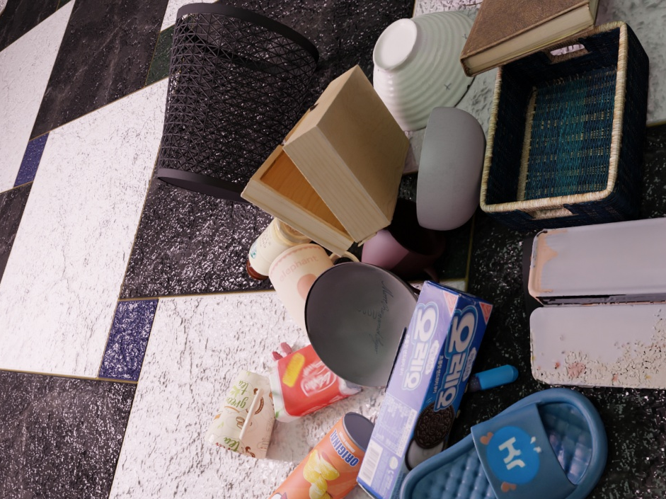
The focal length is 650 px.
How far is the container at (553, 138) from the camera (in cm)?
66.2
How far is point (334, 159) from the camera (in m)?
0.692
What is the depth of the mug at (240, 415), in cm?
82.3
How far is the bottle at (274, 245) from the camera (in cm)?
89.0
